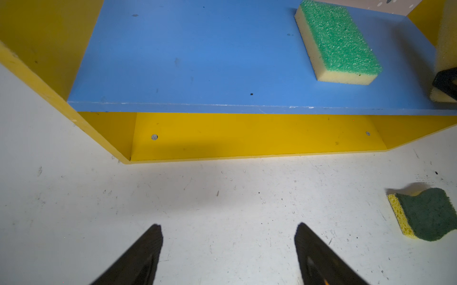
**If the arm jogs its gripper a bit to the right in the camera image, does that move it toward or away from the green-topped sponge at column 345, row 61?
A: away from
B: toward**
B

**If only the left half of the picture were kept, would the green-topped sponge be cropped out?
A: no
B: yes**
B

